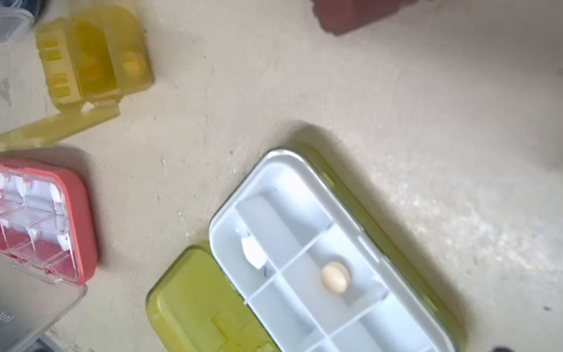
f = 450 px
Q: Please tell me the depth of the yellow-green box located at (304, 290) as seen from the camera. Use a full sentence.
A: The z-distance from the camera to the yellow-green box located at (304, 290) is 17.6 centimetres.
Q: Please tell me the depth of the spot at (365, 230) as seen from the camera. Use a full sentence.
A: The z-distance from the camera to the spot at (365, 230) is 16.4 centimetres.
Q: Please tell me the depth of the spot at (537, 116) as seen from the camera. Use a full sentence.
A: The z-distance from the camera to the spot at (537, 116) is 13.4 centimetres.
Q: Please tell me the depth of the spot at (225, 157) as seen from the camera. Use a full sentence.
A: The z-distance from the camera to the spot at (225, 157) is 20.4 centimetres.
